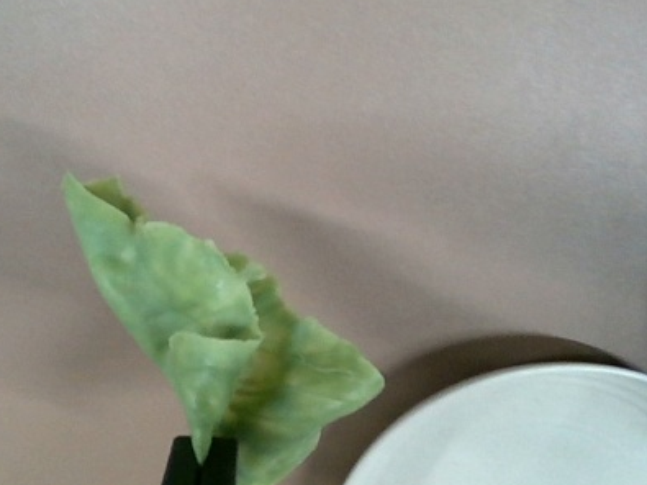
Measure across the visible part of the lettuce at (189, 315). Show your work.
Actual size: about 9.1 cm
Edge pixels: (62, 188), (317, 443)
Size in the image = sqrt((317 - 62)^2 + (443 - 188)^2) = 361 px
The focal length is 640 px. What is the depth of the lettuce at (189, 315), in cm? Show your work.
Depth = focal length * actual size / size in the image = 640 * 9.1 / 361 = 16.1 cm
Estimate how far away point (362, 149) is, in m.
0.260
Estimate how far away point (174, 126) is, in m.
0.263
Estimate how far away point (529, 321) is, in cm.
27.7
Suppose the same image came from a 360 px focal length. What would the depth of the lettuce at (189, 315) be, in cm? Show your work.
Depth = focal length * actual size / size in the image = 360 * 9.1 / 361 = 9.1 cm
